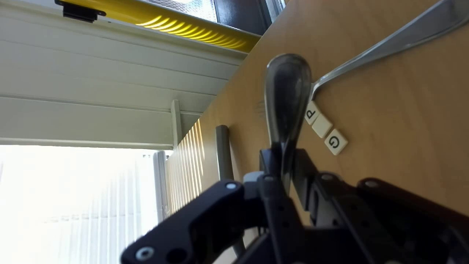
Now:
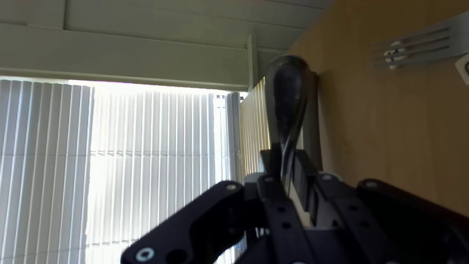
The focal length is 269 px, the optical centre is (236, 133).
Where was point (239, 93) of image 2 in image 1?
[165, 151]
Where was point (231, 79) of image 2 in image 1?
[156, 138]
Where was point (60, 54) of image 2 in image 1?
out of view
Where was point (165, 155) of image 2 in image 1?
[86, 218]
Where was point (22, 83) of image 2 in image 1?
out of view
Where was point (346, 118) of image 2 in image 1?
[250, 157]
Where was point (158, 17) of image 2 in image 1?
[82, 84]
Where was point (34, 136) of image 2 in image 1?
out of view
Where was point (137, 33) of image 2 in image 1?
[60, 98]
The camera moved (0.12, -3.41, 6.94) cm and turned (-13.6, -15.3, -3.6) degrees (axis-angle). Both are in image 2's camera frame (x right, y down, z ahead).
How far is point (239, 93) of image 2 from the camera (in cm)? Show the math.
Same point in image 1: (165, 151)
Lens distortion: small
With the camera's turn undone = (165, 151) rotated by (13.6, 15.3, 3.6) degrees = (239, 85)
Parallax in y = 85 - 93 = -8 px, too small to triangulate
Depth: about 77.4 cm
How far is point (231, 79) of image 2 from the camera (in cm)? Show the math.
Same point in image 1: (156, 138)
Lens distortion: small
With the camera's turn undone = (156, 138) rotated by (13.6, 15.3, 3.6) degrees = (231, 71)
Parallax in y = 71 - 79 = -8 px, too small to triangulate
Depth: about 75.6 cm
